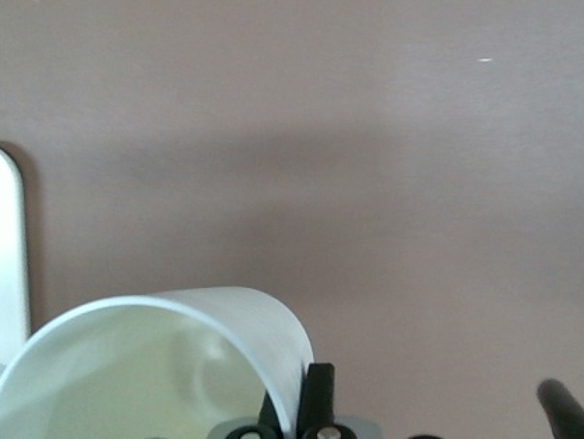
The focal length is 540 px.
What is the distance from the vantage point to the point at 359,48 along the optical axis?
354 mm

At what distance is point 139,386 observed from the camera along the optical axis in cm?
18.4

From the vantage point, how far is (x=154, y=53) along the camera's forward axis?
38.4 cm

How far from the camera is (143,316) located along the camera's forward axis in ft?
0.61

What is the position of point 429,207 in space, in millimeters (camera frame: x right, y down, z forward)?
(94, -8, 362)

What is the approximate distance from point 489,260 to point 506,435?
0.418 feet

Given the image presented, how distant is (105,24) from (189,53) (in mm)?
65

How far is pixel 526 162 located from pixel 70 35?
331 millimetres

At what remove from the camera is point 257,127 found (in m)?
0.38

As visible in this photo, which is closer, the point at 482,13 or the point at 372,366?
the point at 482,13

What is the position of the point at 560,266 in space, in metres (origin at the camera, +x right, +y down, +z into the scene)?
(0.180, 0.032, 0.349)

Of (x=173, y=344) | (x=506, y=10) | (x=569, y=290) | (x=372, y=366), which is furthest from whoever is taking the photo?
(x=372, y=366)

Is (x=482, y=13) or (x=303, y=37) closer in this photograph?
(x=482, y=13)

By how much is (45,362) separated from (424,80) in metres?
0.28

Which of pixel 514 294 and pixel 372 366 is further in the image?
pixel 372 366

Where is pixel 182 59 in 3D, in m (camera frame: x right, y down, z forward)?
(-0.076, -0.112, 0.381)

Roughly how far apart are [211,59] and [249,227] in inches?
4.73

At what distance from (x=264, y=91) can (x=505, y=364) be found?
252 millimetres

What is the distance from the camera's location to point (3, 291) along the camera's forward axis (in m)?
0.44

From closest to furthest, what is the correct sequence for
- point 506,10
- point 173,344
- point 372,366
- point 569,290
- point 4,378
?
point 4,378 < point 173,344 < point 506,10 < point 569,290 < point 372,366

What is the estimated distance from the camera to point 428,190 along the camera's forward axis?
1.181 ft

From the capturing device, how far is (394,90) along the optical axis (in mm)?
353

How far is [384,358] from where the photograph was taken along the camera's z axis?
386 mm
